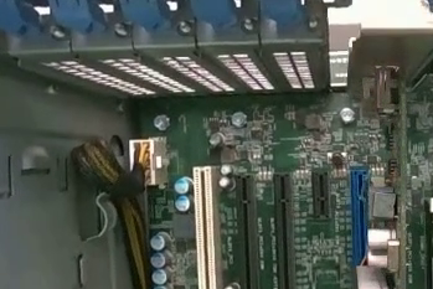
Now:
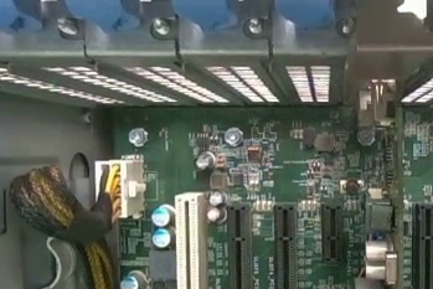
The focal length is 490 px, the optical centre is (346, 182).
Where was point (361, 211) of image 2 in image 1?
[345, 178]
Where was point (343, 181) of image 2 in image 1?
[329, 153]
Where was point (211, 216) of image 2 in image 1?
[222, 183]
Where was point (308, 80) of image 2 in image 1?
[292, 65]
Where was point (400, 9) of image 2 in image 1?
[348, 9]
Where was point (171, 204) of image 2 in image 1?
[190, 175]
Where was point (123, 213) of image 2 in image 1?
[152, 181]
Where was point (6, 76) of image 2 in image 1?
[72, 68]
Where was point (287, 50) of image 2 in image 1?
[271, 40]
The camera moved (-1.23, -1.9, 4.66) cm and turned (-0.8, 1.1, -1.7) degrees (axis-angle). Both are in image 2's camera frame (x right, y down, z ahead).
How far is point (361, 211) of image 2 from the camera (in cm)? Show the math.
In image 1: (345, 178)
Lens distortion: small
With the camera's turn undone = (345, 178) rotated by (0.8, -1.1, 1.7) degrees = (336, 171)
Disparity in y = 171 − 211 = -40 px
Pixels from centre = 171 − 182 = -11 px
Depth = (focal length × move down − pixels from centre × move ahead) / disparity = (490 × (-1.9) − (-11) × 4.66) / (-40) = (-931 − (-51.26)) / (-40) = -879.74 / (-40) = 22.0 cm
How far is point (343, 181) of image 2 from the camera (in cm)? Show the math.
In image 1: (329, 153)
Lens distortion: small
With the camera's turn undone = (329, 153) rotated by (0.8, -1.1, 1.7) degrees = (321, 145)
Disparity in y = 145 − 181 = -36 px
Pixels from centre = 145 − 182 = -37 px
Depth = (focal length × move down − pixels from centre × move ahead) / disparity = (490 × (-1.9) − (-37) × 4.66) / (-36) = (-931 − (-172.42)) / (-36) = -758.58 / (-36) = 21.1 cm
